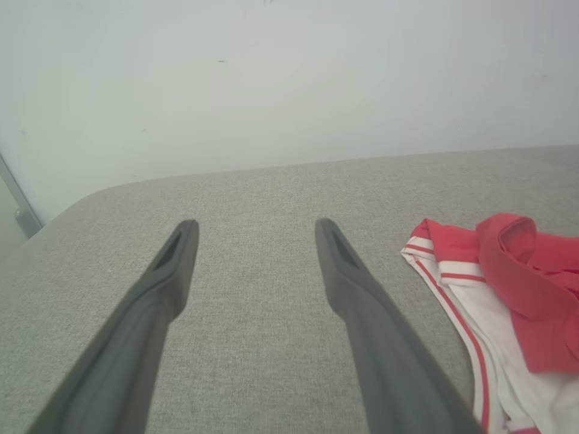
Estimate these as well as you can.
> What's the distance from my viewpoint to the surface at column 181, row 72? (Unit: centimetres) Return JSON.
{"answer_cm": 58.4}
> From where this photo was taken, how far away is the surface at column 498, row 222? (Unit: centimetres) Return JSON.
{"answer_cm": 21.9}
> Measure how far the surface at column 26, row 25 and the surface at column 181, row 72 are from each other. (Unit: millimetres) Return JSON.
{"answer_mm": 328}
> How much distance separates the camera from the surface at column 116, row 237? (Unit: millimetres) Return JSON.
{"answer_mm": 349}
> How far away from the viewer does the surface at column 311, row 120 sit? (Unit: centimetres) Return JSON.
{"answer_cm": 64.2}
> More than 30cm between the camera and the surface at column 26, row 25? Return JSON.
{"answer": true}
